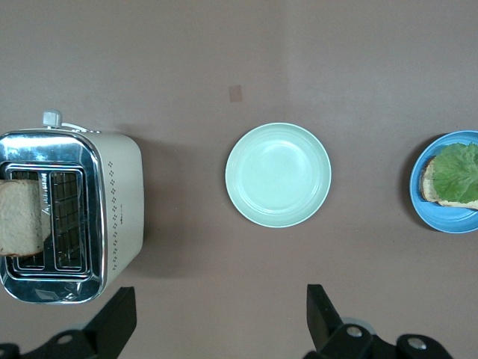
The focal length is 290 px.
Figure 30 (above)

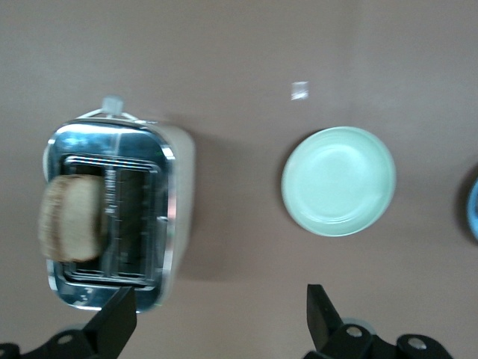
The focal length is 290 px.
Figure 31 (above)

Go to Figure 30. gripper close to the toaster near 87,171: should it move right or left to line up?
left
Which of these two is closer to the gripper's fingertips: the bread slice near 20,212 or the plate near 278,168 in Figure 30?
bread slice
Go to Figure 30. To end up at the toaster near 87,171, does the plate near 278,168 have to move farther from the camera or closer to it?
closer
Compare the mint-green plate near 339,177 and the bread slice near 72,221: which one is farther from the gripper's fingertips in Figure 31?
mint-green plate
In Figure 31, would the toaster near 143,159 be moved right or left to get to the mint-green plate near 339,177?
right
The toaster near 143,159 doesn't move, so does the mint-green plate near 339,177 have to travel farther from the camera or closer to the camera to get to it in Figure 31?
closer
